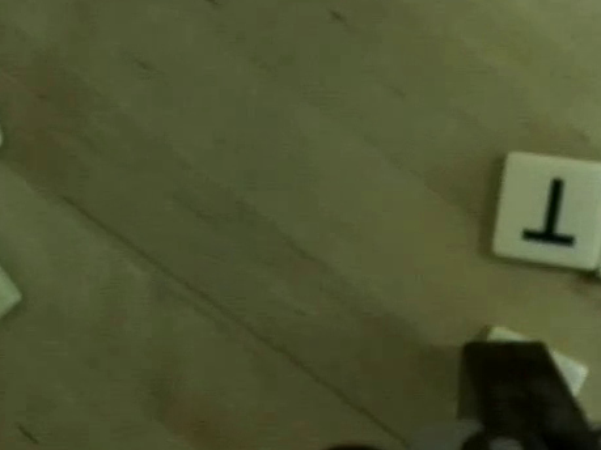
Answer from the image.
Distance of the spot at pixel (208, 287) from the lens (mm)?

190 mm.

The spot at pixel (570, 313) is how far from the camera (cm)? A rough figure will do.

17 cm.

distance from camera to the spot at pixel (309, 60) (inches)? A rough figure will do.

7 in.

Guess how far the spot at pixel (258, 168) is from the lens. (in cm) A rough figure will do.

19 cm.

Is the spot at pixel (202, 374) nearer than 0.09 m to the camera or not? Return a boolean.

False

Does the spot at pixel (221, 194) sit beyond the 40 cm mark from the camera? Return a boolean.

False

